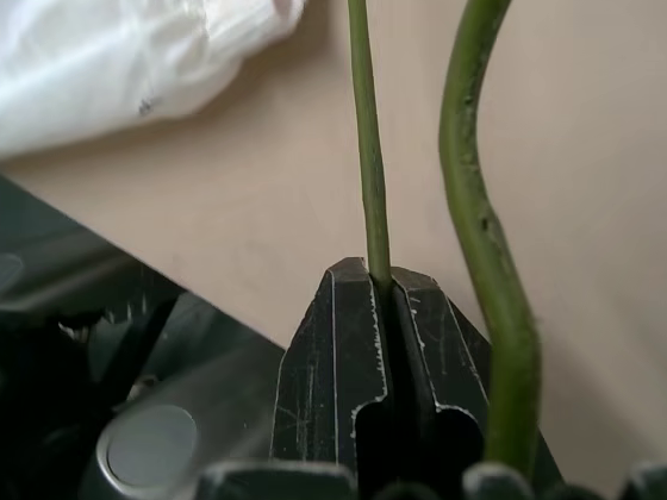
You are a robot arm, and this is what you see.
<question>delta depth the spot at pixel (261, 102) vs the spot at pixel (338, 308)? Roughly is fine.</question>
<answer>4 inches</answer>
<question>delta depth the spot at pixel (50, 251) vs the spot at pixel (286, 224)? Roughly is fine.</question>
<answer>10 inches</answer>
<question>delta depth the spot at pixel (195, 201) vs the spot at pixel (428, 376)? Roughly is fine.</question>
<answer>4 inches</answer>
